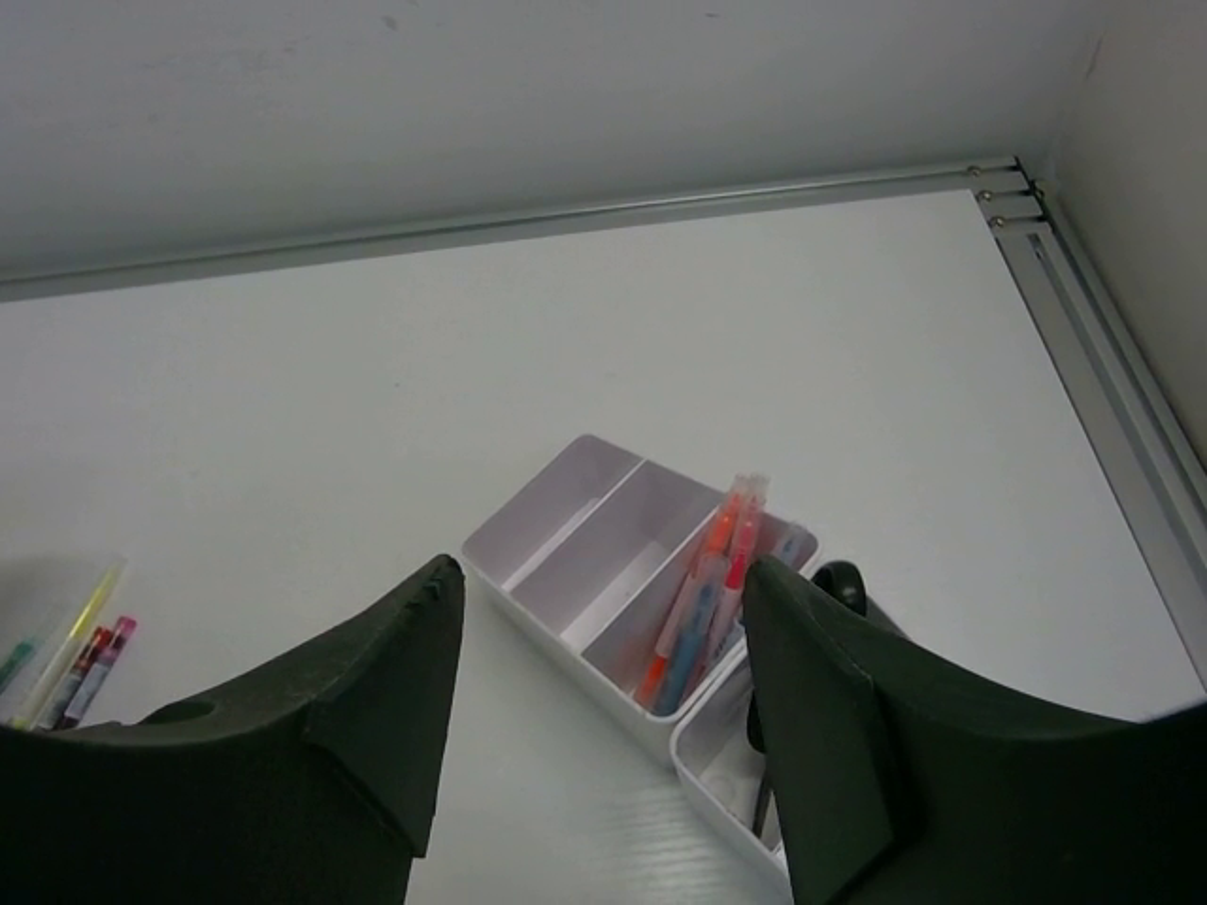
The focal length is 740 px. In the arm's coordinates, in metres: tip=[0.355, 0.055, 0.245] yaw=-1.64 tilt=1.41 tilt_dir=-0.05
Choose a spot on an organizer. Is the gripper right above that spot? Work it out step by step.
Organizer: pixel (585, 557)
Where the gripper would land: (649, 731)
Offset right in the picture ≈ -0.033 m
Offset up in the picture ≈ 0.097 m
Picture right, in the arm's axes = (cos(yaw), sin(yaw)) = (cos(-1.64), sin(-1.64)) = (-0.069, -0.998)
Picture up, in the arm's axes = (-sin(yaw), cos(yaw)) = (0.998, -0.069)
Move = offset right × picture right + offset up × picture up = -0.033 × (-0.069, -0.998) + 0.097 × (0.998, -0.069) = (0.099, 0.026) m
New position = tip + move = (0.355, 0.055) + (0.099, 0.026) = (0.454, 0.081) m
Distance to move = √(0.099² + 0.026²) = 0.102 m
Lined up (within 0.02 m)? 0.102 ≥ 0.02, so no
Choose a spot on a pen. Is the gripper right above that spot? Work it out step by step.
Pen: pixel (123, 630)
Where the gripper would land: (649, 731)
Offset right in the picture ≈ -0.312 m
Offset up in the picture ≈ 0.088 m
Picture right, in the arm's axes = (cos(yaw), sin(yaw)) = (cos(-1.64), sin(-1.64)) = (-0.069, -0.998)
Picture up, in the arm's axes = (-sin(yaw), cos(yaw)) = (0.998, -0.069)
Move = offset right × picture right + offset up × picture up = -0.312 × (-0.069, -0.998) + 0.088 × (0.998, -0.069) = (0.109, 0.305) m
New position = tip + move = (0.355, 0.055) + (0.109, 0.305) = (0.464, 0.360) m
Distance to move = √(0.109² + 0.305²) = 0.324 m
Lined up (within 0.02 m)? 0.324 ≥ 0.02, so no
